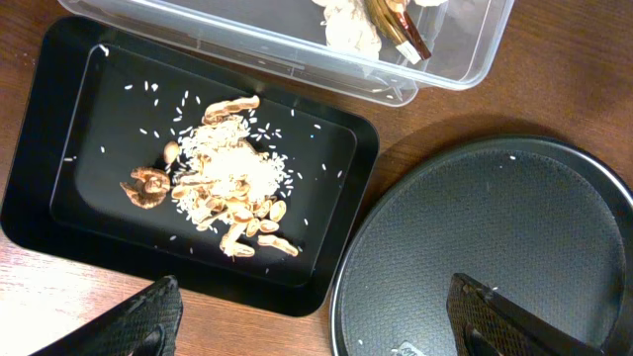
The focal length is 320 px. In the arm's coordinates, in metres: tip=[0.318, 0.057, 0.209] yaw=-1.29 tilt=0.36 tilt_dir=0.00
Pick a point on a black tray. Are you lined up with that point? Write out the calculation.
Black tray: pixel (71, 218)
Spot straight below the gripper: (292, 188)
Gap right in the picture ≈ -0.202 m
Gap up in the picture ≈ -0.027 m
Picture right, in the arm's axes = (cos(yaw), sin(yaw)) = (cos(-1.29), sin(-1.29)) = (0.277, -0.961)
Picture up, in the arm's axes = (-sin(yaw), cos(yaw)) = (0.961, 0.277)
Move = gap right × picture right + gap up × picture up = -0.202 × (0.277, -0.961) + (-0.027) × (0.961, 0.277) = (-0.082, 0.187) m
Goal = tip + move = (0.318, 0.057) + (-0.082, 0.187) = (0.236, 0.244) m
Distance to move = √((-0.082)² + 0.187²) = 0.204 m
Lined up (within 0.02 m)? 0.204 ≥ 0.02, so no
